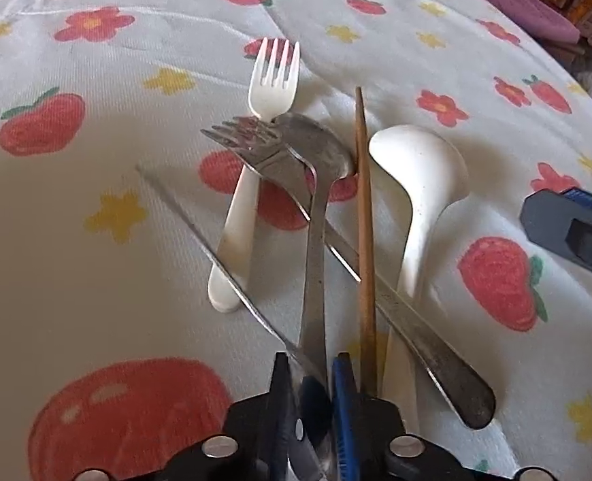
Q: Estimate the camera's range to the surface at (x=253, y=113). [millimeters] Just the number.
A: 205
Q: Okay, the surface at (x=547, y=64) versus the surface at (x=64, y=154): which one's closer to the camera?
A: surface at (x=64, y=154)
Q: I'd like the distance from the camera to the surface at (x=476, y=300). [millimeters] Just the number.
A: 167
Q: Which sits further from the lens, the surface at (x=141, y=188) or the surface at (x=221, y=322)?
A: surface at (x=141, y=188)
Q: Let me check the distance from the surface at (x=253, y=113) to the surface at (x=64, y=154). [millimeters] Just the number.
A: 96
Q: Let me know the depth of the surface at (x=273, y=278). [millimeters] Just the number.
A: 154
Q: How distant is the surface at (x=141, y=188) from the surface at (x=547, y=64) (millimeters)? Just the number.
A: 411
